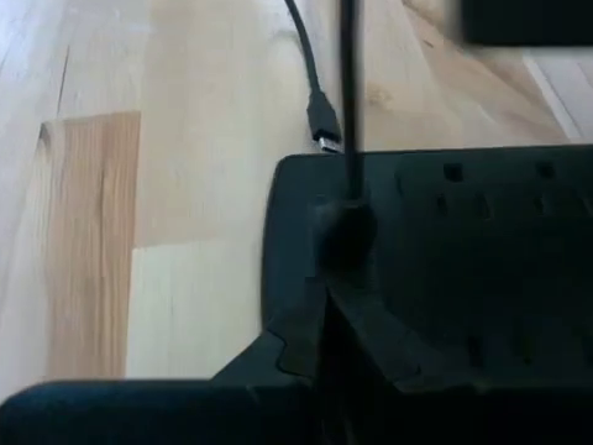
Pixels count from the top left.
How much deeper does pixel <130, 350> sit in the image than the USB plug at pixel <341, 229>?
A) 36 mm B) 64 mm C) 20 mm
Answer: C
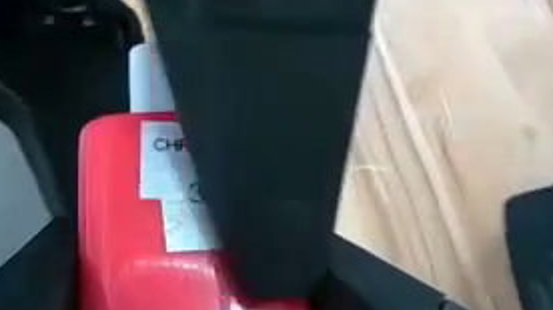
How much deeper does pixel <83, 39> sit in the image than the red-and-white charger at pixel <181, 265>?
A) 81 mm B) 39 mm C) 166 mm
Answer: A
